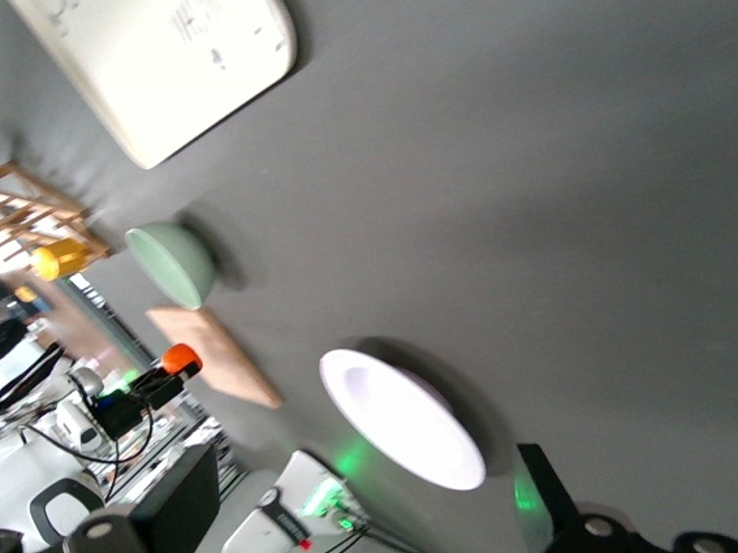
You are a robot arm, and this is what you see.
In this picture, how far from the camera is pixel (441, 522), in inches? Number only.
32.0
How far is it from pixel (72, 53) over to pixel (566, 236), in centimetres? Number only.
55.7
